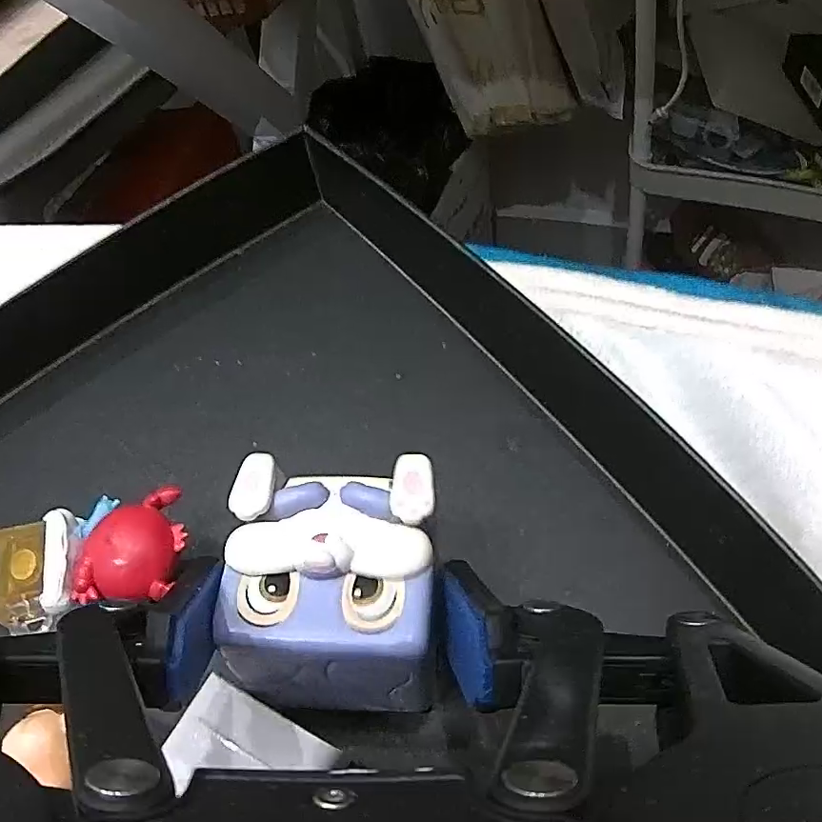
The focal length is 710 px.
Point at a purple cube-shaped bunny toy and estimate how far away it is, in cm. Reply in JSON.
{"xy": [327, 592], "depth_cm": 12.3}
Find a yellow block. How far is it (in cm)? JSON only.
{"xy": [17, 572], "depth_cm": 17.1}
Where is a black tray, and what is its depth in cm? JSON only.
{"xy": [312, 307], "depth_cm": 23.2}
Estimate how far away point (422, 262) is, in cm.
21.7
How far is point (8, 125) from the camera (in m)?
0.458
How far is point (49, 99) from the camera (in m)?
0.479
